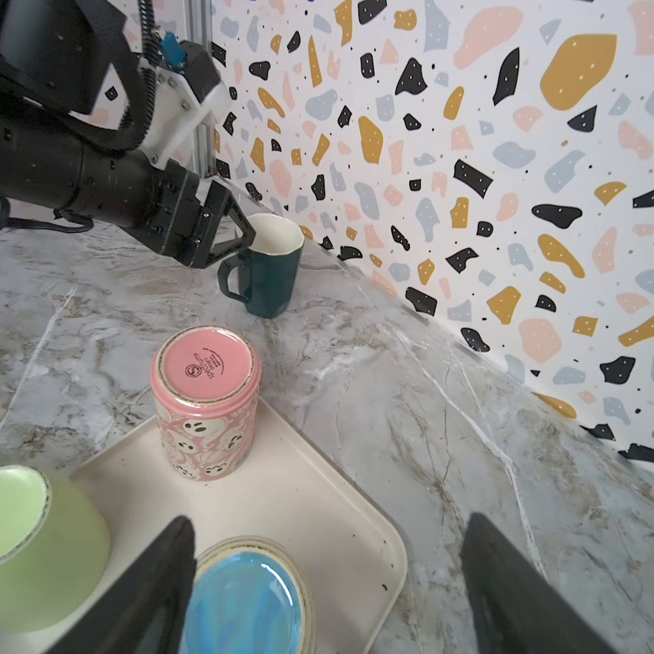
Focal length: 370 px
Input: Given the light green mug at pixel <16, 546> and the dark green mug at pixel <267, 264>, which one is farther from the end-effector's fingertips?
Output: the dark green mug
Input: which one's closer to the fingertips, the teal handle at pixel <223, 273> or the tray at pixel <285, 498>?
Output: the tray
